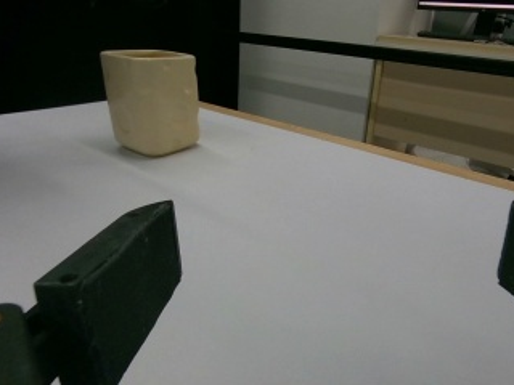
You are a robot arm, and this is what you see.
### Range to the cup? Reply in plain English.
Maybe 37 centimeters.

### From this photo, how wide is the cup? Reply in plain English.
I'd put it at 10 centimeters.

